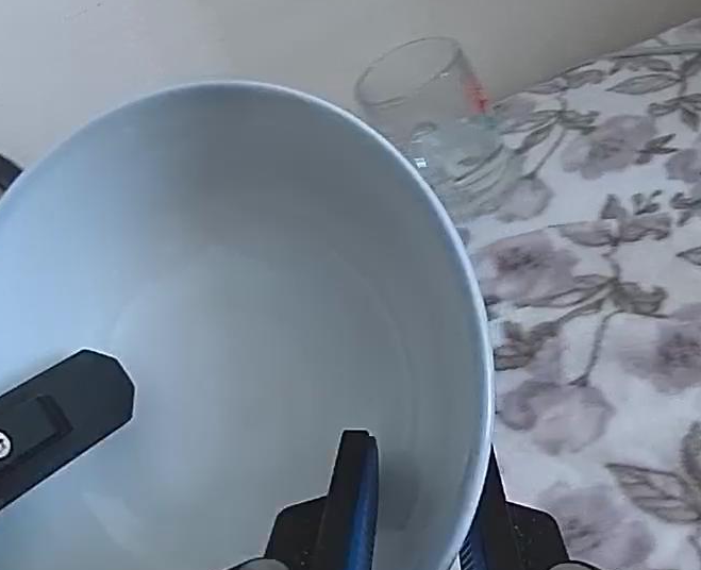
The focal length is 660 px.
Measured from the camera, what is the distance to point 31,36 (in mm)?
527

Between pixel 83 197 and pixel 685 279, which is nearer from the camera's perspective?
pixel 83 197

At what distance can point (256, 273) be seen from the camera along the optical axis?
0.143 meters

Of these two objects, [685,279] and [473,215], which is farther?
[473,215]

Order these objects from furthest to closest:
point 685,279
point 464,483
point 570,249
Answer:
point 570,249 > point 685,279 > point 464,483

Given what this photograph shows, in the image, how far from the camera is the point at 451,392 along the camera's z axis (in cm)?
10.7

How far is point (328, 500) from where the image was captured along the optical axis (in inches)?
3.78

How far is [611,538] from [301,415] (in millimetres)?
204

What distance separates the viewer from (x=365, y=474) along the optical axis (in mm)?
102

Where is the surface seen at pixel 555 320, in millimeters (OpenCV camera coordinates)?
(116, 21, 359)

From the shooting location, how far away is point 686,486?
0.264m

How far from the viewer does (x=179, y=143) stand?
0.445 feet

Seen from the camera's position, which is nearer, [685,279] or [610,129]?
[685,279]

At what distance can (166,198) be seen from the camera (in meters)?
0.143

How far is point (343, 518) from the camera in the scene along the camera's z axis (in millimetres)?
91

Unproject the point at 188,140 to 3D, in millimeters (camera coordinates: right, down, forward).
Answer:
(-35, -31, 135)

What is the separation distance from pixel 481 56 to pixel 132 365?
0.495 m

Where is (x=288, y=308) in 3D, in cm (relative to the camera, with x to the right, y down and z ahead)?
(-1.3, 0.5, 14.1)

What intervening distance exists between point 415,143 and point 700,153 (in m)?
0.194

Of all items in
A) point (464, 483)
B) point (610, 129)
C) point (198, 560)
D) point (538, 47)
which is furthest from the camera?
point (538, 47)

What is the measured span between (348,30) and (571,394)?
1.224 feet

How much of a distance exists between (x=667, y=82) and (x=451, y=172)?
0.200 m

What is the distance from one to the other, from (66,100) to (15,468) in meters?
0.552
